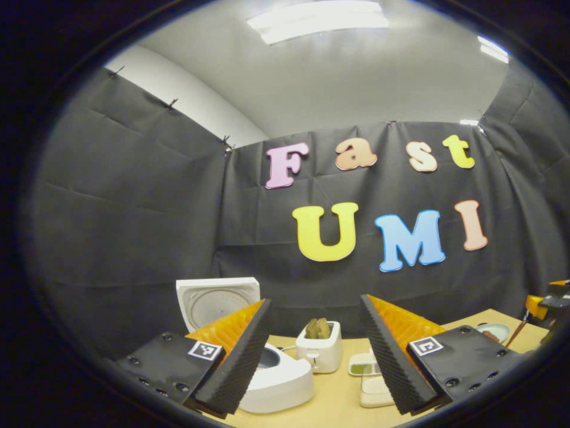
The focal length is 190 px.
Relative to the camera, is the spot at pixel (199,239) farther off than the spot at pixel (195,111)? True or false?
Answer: False
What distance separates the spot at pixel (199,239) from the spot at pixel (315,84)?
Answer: Somewhere around 2.60 m.
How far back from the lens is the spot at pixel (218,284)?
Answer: Maybe 0.51 m.
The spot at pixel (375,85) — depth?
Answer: Roughly 1.74 m.
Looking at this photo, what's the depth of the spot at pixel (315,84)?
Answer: Roughly 2.07 m from the viewpoint.
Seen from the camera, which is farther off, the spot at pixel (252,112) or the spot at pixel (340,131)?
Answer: The spot at pixel (252,112).
